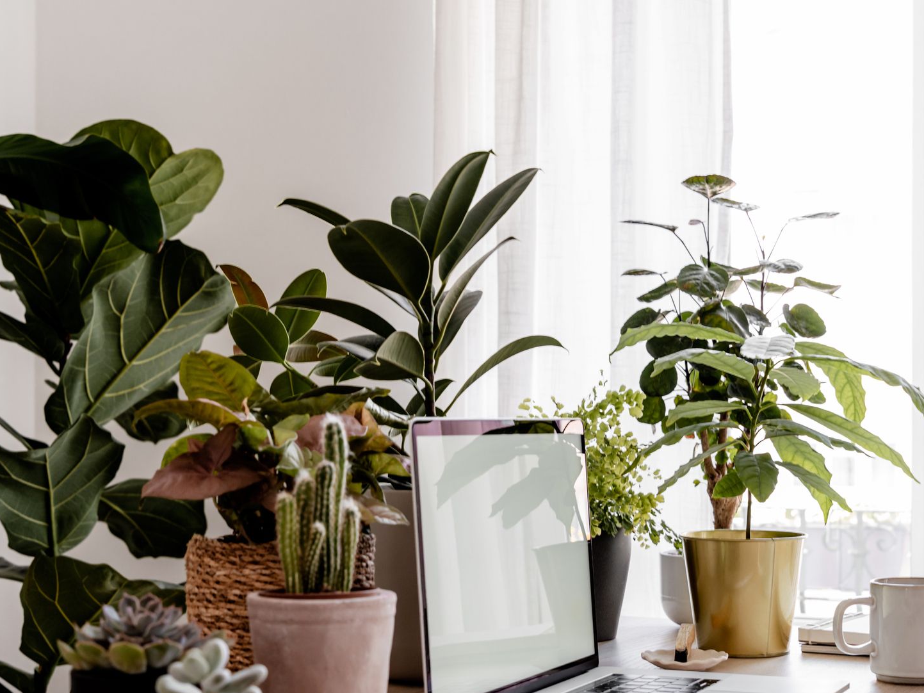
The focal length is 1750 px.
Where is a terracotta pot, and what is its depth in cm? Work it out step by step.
Location: (403, 587)
Opposite edges: (390, 488), (410, 684)
Size in the image = √((410 − 390)² + (684 − 488)²) = 197 px
True size ≈ 15.8 cm
Distance from the camera = focal length × true size ÷ size in the image = 1750 × 15.8 ÷ 197 = 140.4 cm
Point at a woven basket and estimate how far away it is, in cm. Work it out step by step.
Location: (244, 578)
Opposite edges: (186, 597), (372, 554)
Size in the image = √((372 − 186)² + (597 − 554)²) = 191 px
True size ≈ 13.0 cm
Distance from the camera = focal length × true size ÷ size in the image = 1750 × 13.0 ÷ 191 = 119.1 cm
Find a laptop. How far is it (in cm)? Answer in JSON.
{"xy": [544, 602], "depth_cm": 133.8}
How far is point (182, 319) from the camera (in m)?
1.566
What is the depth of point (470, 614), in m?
1.242
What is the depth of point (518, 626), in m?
1.297
